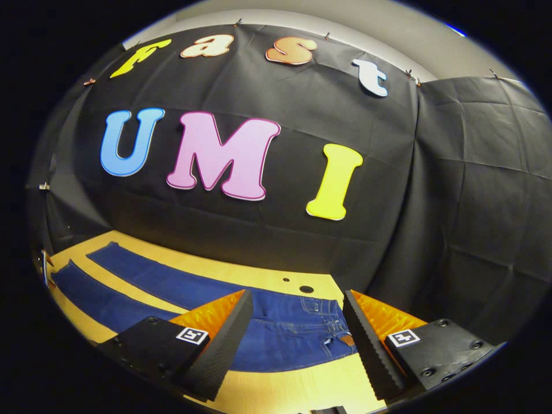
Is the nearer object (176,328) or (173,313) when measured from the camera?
(176,328)

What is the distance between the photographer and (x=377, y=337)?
6.1 cm

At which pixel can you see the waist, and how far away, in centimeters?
(330, 322), 40.6 centimeters

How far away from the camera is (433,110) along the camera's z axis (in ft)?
1.666

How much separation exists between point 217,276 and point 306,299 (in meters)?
0.315

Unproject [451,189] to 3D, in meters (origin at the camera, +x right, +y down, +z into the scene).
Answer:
(0.691, -0.088, 0.482)

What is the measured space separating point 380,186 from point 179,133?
77.4 cm

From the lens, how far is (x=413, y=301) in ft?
1.809

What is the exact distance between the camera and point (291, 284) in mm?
618

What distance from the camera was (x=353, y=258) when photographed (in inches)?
28.51

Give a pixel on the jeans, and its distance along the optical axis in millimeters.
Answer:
(284, 339), 324 millimeters

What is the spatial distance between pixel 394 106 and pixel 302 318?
954 mm

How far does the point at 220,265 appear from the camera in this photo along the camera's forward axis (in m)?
0.651

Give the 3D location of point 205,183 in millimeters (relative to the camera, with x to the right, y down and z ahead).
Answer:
(-228, -85, 560)

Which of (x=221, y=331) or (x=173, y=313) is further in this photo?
(x=173, y=313)

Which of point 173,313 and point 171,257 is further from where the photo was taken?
point 171,257

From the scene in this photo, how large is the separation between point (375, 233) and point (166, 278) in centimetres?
81.9

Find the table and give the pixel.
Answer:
(284, 391)

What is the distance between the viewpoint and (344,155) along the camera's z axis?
58.5cm

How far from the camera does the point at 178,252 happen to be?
64.4cm
